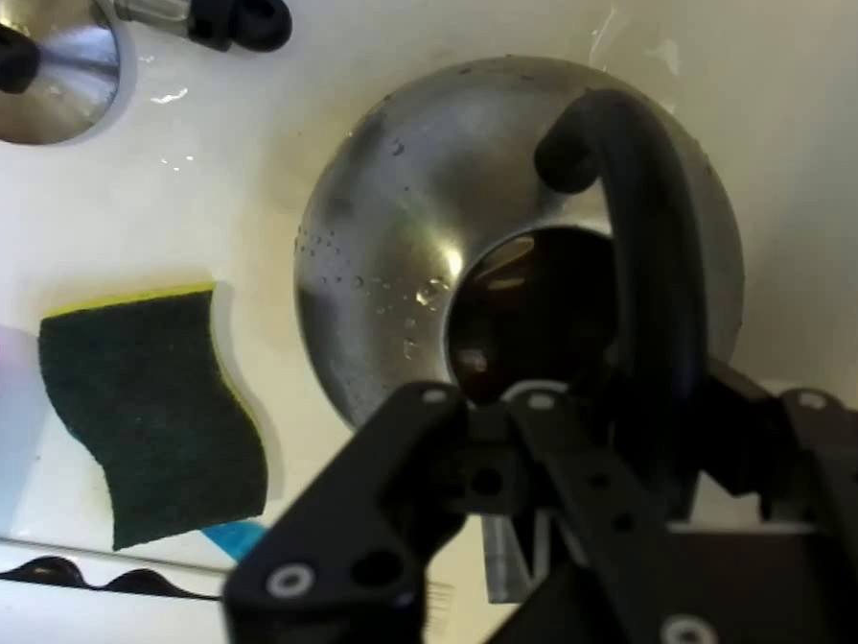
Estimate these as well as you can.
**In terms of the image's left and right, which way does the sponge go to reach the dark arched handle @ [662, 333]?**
Right

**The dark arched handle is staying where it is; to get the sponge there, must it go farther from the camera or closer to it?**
Closer

